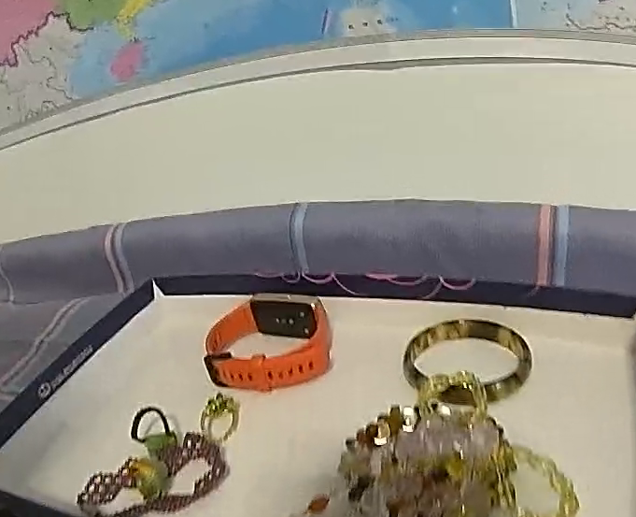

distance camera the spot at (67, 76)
Somewhere near 44.4 cm.
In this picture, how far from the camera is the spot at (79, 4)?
It's about 41.2 cm away.
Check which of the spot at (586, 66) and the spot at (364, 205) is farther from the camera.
Probably the spot at (364, 205).
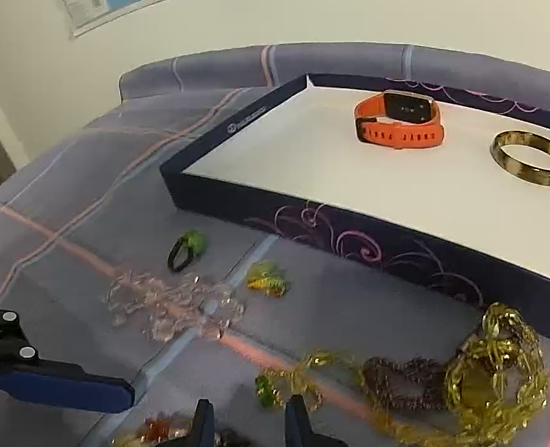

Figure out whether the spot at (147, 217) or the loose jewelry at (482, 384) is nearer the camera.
I'd say the loose jewelry at (482, 384).
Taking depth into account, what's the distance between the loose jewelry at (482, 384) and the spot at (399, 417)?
~3.5 cm
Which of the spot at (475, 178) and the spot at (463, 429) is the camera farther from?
The spot at (475, 178) sits farther back.
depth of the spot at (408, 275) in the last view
I'd say 16.7 cm.
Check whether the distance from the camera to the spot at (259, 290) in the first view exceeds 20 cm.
yes
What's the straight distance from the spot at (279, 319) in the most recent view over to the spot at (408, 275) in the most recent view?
Somewhere around 6.2 cm.
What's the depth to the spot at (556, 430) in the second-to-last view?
21.9 cm or so.
